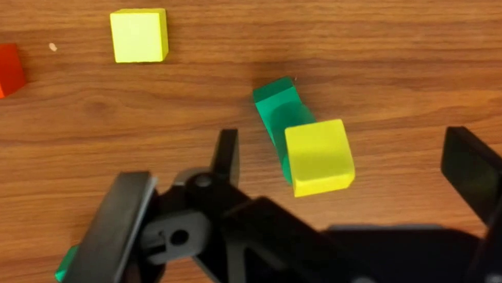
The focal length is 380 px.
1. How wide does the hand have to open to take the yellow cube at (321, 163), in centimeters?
3.0 centimeters or so.
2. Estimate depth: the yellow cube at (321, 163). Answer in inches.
Its depth is about 7.1 inches.
